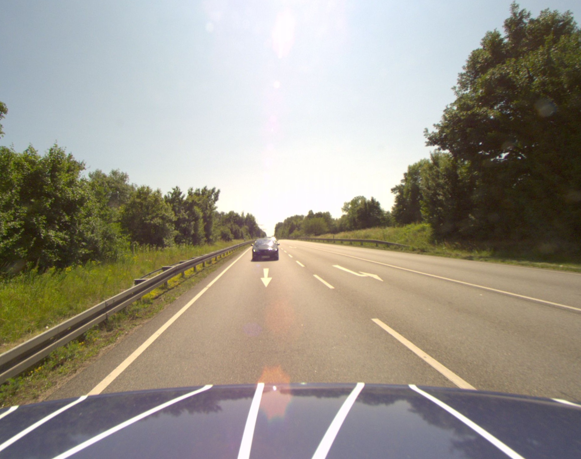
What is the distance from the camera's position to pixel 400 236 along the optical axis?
30280mm

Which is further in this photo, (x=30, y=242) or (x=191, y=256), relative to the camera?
(x=191, y=256)

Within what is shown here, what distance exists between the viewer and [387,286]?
912 cm

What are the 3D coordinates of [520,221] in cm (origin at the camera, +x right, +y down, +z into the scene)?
(1218, -38, 1727)

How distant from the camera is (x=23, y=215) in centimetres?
805

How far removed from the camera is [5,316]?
18.0 ft

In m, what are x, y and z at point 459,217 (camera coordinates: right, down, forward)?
(11.61, -0.76, 21.99)

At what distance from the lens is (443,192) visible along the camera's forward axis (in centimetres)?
2300

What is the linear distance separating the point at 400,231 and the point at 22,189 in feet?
104

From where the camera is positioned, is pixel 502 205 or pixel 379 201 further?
pixel 379 201

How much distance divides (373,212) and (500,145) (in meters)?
58.3

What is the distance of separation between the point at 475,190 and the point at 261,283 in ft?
61.0

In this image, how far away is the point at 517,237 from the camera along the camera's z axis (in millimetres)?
17416

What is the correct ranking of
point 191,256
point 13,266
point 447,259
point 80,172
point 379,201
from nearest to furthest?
point 13,266, point 80,172, point 447,259, point 191,256, point 379,201

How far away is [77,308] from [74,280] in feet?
6.20

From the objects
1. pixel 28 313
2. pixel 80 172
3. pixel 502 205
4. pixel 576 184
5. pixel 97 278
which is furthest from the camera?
pixel 502 205

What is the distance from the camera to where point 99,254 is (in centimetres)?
1136

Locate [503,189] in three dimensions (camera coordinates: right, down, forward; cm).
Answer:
(1201, -227, 1832)

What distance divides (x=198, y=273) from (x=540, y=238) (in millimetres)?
16702

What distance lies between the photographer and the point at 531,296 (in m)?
7.65

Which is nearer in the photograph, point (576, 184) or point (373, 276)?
point (373, 276)

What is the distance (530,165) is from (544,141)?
1190 mm

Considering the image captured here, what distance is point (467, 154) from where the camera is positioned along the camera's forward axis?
64.5 ft
